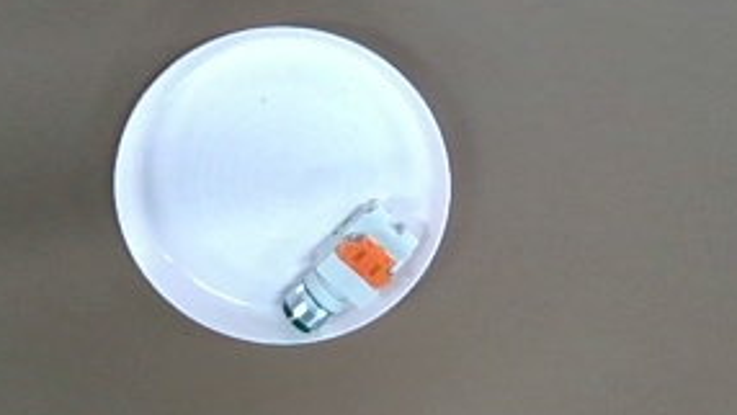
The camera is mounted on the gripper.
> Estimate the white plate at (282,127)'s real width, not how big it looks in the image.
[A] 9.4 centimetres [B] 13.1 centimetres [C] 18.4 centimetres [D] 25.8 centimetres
C
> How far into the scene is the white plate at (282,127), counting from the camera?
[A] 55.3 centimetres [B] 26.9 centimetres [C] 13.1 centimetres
A
